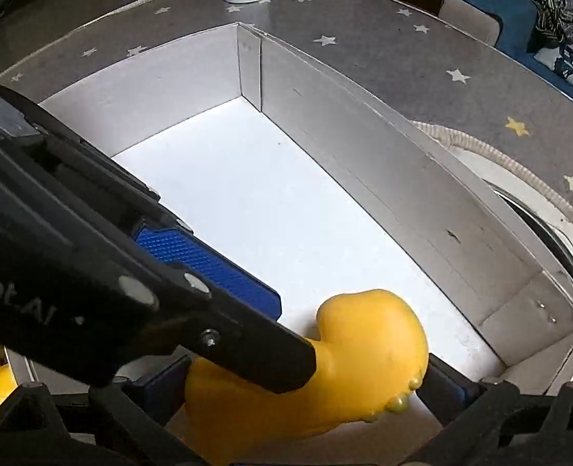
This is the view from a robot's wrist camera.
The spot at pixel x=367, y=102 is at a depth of 19 cm.
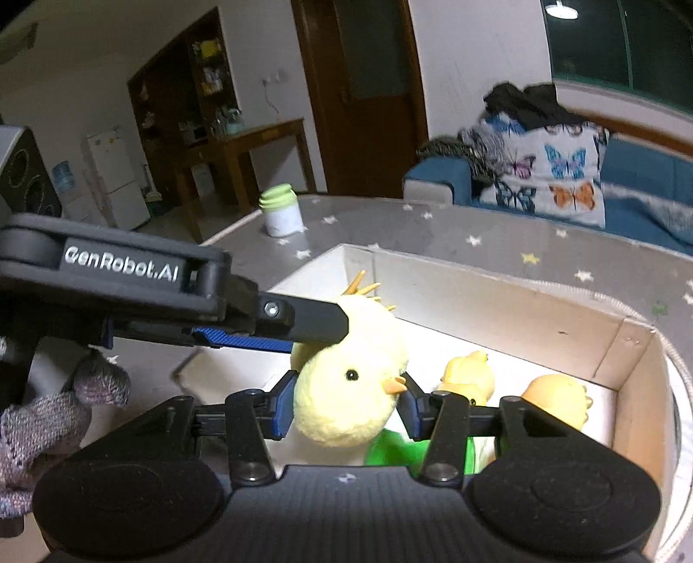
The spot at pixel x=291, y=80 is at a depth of 201 cm.
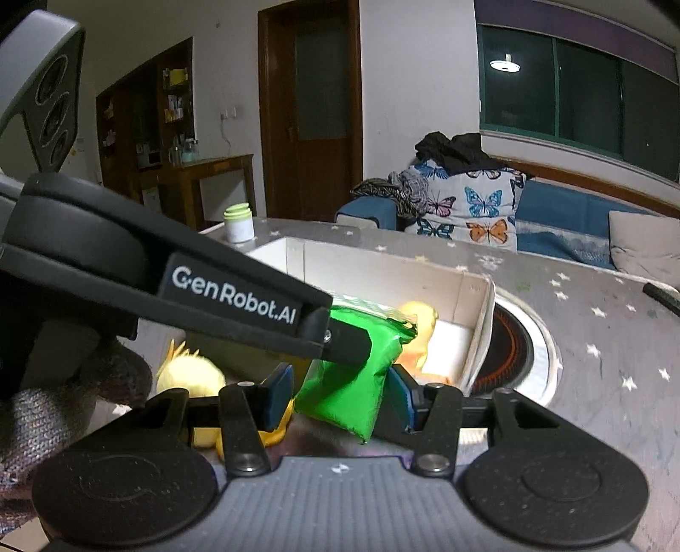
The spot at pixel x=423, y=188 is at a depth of 157 cm.
